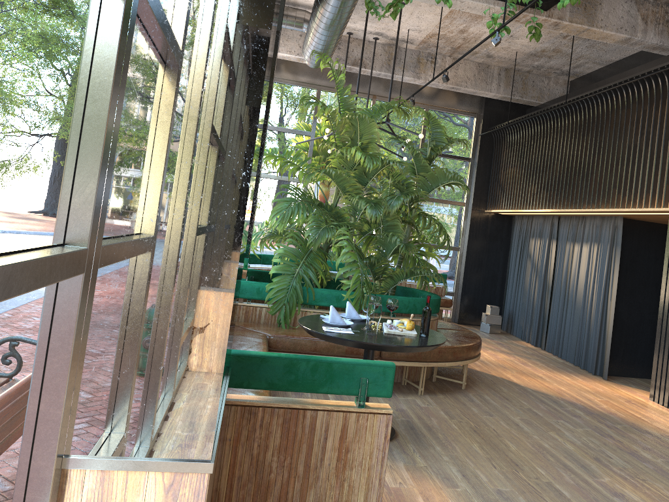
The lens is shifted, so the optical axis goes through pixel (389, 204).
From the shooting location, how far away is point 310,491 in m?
2.68

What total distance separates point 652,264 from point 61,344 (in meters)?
7.44

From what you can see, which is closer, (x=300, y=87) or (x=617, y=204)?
(x=617, y=204)

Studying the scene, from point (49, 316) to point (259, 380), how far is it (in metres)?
1.34

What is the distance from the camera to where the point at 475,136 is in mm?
10518

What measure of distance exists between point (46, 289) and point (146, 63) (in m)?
0.65

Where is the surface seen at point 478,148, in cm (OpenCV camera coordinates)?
(159, -101, 1039)

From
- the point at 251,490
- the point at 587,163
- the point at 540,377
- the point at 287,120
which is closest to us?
the point at 251,490

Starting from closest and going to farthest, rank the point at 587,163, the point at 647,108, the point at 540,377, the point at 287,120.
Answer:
the point at 647,108, the point at 540,377, the point at 587,163, the point at 287,120

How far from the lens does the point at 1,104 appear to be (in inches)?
41.2

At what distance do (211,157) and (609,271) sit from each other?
668 cm

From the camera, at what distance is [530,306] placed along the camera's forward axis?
9182 millimetres

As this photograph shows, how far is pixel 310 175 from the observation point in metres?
5.84

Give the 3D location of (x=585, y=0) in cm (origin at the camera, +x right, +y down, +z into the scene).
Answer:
(215, -225, 638)

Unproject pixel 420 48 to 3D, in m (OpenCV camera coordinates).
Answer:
(0.49, -2.51, 9.34)

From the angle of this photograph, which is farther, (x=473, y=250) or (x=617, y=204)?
(x=473, y=250)

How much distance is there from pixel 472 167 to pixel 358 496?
8.20 meters

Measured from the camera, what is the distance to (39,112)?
1.22 meters

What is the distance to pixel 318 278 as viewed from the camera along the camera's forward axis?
659 centimetres

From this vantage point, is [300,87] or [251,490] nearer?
[251,490]

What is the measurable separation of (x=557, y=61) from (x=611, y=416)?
5.61 metres

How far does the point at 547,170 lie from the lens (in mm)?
8409

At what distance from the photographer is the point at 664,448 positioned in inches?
187
